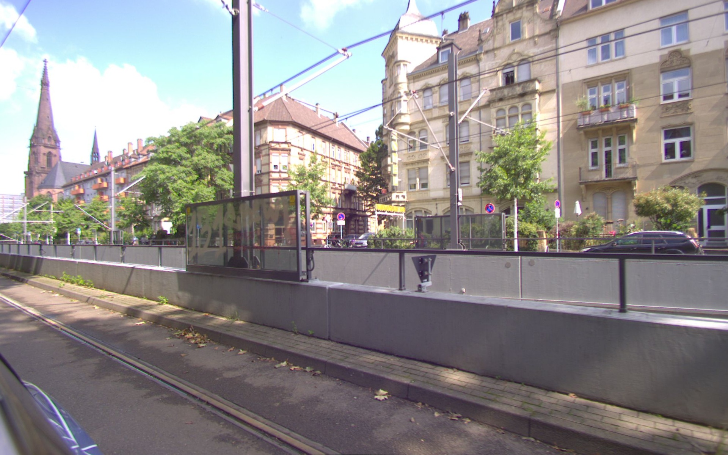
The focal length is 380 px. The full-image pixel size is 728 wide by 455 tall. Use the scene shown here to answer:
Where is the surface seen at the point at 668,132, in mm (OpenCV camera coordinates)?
(19649, -5755, 23981)

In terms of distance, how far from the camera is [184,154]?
46898 mm

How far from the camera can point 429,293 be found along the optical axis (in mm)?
12534

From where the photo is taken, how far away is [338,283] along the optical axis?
15.1 meters

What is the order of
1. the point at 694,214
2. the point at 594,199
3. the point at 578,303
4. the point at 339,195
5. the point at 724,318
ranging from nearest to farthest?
1. the point at 724,318
2. the point at 578,303
3. the point at 694,214
4. the point at 594,199
5. the point at 339,195

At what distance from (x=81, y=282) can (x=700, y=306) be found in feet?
50.6

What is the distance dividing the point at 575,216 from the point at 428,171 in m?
12.2

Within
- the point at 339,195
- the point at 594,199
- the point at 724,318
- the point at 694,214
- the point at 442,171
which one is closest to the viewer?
the point at 724,318

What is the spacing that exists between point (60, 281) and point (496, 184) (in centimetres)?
1879

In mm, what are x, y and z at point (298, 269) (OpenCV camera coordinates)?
(-773, 534, 4862)

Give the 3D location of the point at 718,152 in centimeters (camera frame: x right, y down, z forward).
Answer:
(2100, -419, 2206)

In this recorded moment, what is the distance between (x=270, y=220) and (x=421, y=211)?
30.0 m

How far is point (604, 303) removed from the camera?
944 centimetres

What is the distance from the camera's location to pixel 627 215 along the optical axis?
81.3 feet

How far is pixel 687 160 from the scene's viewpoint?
75.3ft

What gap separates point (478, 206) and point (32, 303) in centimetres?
2845

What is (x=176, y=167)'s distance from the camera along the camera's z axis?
155 feet

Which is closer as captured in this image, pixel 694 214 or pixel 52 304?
pixel 52 304

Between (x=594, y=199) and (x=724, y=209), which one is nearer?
(x=724, y=209)

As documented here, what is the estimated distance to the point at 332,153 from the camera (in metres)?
58.8

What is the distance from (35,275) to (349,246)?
1515 centimetres

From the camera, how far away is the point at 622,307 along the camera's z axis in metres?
9.27
